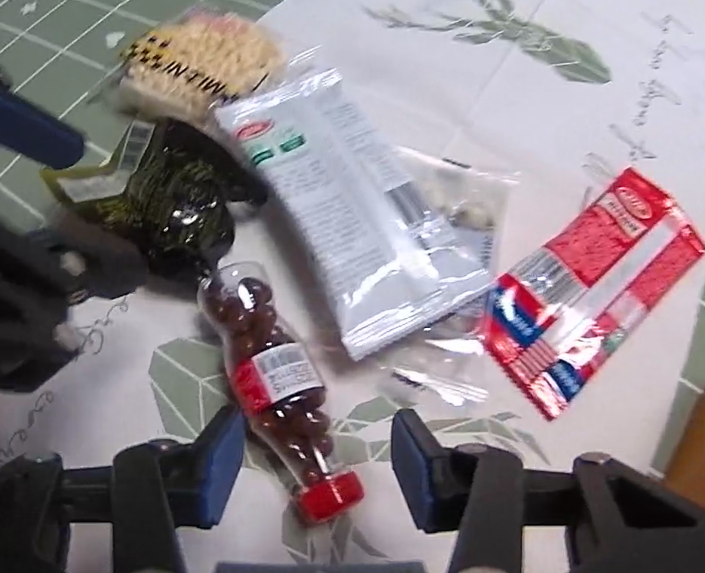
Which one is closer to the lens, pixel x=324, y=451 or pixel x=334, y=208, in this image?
Pixel x=324, y=451
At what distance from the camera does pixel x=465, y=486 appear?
10.1 cm
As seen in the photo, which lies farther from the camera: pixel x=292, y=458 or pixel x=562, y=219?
Pixel x=562, y=219
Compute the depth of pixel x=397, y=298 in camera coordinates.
20.5 cm
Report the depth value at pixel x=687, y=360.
23.0 cm
